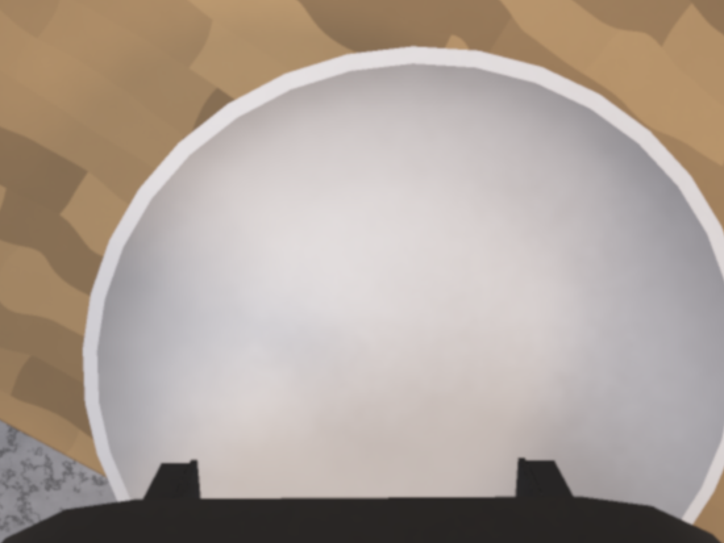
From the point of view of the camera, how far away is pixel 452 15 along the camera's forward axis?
0.157 m

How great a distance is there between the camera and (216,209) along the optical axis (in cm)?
15.0

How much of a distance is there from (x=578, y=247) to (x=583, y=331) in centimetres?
2.3

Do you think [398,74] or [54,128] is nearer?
[398,74]

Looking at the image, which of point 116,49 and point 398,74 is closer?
point 398,74

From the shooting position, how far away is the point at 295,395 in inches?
6.88

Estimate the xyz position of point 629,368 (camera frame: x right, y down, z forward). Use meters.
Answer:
(0.066, 0.024, 0.163)

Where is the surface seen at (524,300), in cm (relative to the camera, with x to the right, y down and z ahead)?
(4.2, 0.7, 16.9)

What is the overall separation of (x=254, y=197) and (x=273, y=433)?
6.5 centimetres

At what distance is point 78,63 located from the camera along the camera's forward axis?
15.9cm

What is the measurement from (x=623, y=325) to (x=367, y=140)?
0.077 meters

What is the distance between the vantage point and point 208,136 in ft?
0.429

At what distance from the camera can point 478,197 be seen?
0.527 ft

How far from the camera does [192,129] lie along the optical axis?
16.3 centimetres

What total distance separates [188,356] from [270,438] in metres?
0.032

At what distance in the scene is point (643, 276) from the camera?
0.506ft
